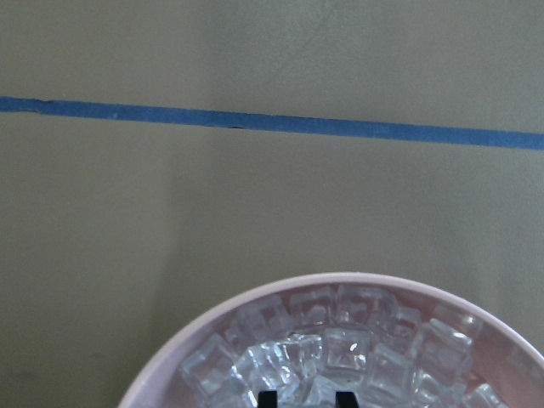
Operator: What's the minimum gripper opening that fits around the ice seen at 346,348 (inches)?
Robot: 0.8 inches
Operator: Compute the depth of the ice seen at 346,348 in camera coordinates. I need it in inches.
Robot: 7.7 inches
